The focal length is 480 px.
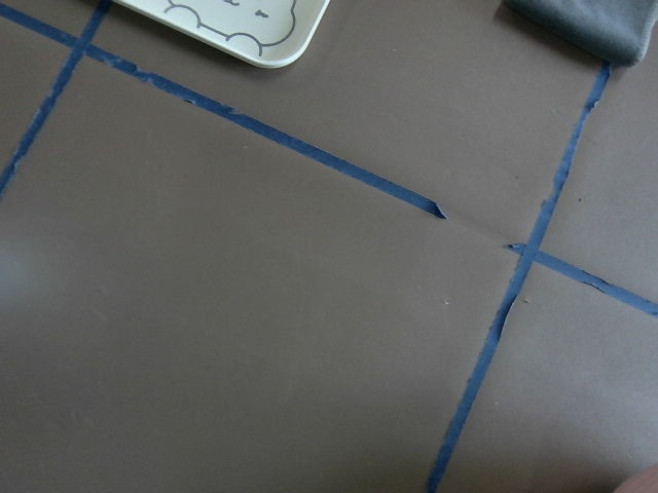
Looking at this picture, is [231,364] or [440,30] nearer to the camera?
[231,364]

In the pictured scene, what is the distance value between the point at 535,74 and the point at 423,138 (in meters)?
0.108

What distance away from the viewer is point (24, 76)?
36.6 cm

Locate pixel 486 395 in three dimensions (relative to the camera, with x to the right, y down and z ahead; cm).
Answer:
(11.7, 11.3, 35.5)

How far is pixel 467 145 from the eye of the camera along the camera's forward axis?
1.234 feet

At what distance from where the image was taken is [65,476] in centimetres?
33.6

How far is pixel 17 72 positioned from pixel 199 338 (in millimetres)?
250

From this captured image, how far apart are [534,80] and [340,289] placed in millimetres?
231

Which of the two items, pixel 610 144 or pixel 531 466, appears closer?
pixel 531 466

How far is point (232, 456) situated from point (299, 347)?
0.090m

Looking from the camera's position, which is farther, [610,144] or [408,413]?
[610,144]

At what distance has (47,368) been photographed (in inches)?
13.52

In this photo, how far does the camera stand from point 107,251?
13.95 inches

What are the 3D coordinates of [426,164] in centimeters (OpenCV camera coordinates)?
(7.5, -6.3, 37.3)

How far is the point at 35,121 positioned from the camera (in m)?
0.363

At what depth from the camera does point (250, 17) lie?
0.379m

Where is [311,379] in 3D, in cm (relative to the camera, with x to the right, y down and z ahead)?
(-1.4, 9.9, 35.1)

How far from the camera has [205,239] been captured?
0.359 metres

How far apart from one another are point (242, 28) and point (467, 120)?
19.3 cm

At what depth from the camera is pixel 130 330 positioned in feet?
1.145

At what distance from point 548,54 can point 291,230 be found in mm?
254
